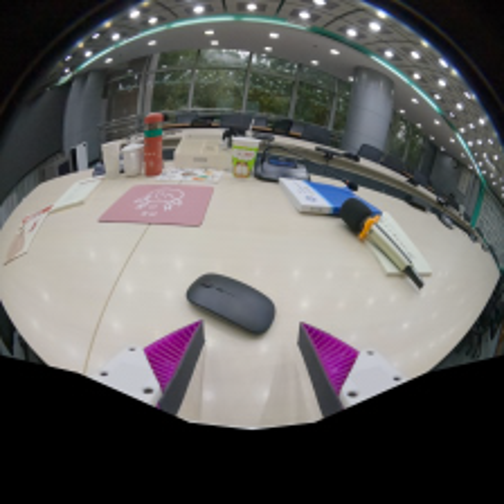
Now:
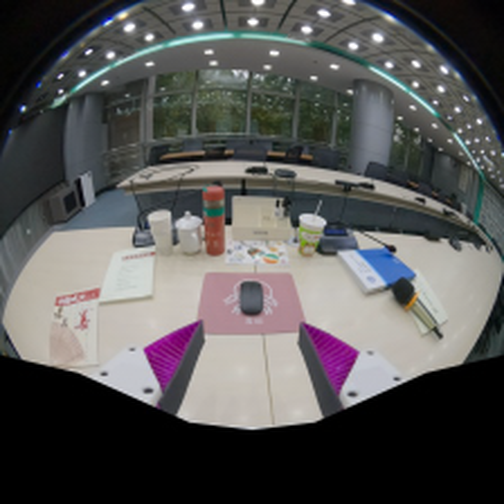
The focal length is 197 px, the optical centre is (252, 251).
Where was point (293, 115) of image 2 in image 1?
[291, 97]
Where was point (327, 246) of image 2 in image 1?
[268, 173]
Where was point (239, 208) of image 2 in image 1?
[187, 141]
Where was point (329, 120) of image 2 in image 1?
[330, 107]
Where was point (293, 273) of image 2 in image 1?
[216, 187]
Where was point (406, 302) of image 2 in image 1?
[359, 229]
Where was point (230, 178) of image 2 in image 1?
hidden
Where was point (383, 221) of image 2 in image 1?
hidden
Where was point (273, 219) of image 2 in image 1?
[216, 148]
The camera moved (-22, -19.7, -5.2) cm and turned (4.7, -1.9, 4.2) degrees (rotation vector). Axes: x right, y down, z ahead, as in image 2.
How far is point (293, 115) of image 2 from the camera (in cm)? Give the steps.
In image 1: (291, 97)
Lens distortion: too large to triangulate
Estimated depth: about 423.6 cm
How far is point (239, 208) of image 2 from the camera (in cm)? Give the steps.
In image 1: (187, 141)
Lens distortion: too large to triangulate
Estimated depth: about 76.9 cm
